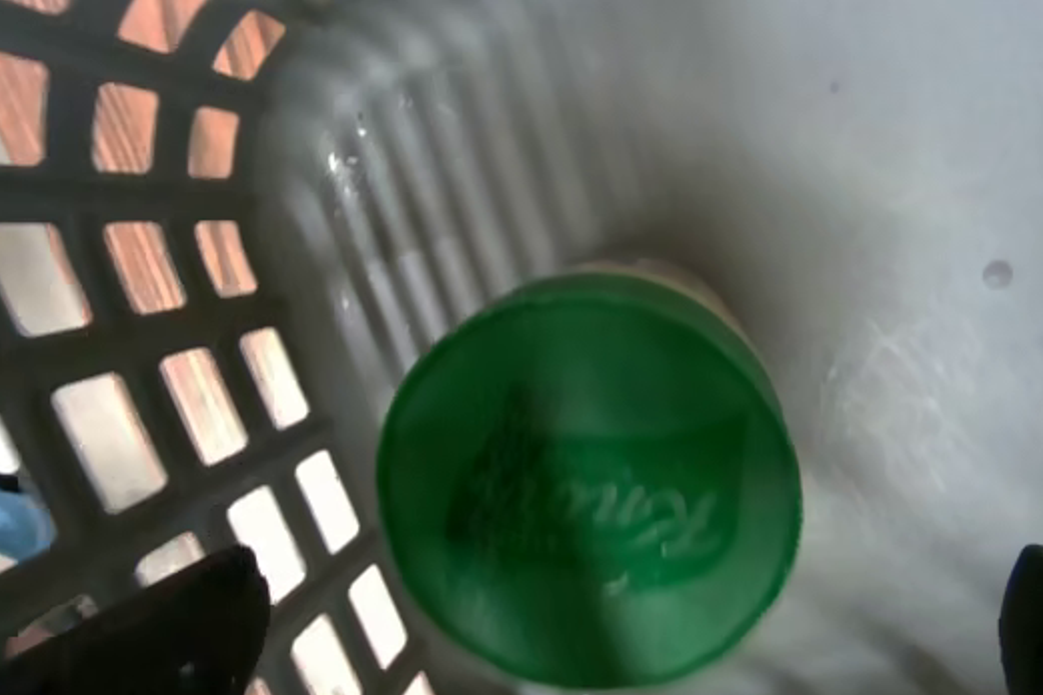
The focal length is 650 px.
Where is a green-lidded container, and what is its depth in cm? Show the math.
Pixel: (593, 511)
Endpoints: (394, 554), (781, 419)
Size in pixels = sqrt((781 - 394)^2 + (554 - 419)^2) = 410 px
True size: about 6.3 cm
Depth = focal length * true size / size in pixels = 650 * 6.3 / 410 = 10.0 cm
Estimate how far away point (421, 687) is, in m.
0.184
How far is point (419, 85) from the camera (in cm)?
17.0
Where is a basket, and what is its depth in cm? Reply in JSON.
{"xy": [135, 397], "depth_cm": 13.1}
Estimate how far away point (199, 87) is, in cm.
14.5
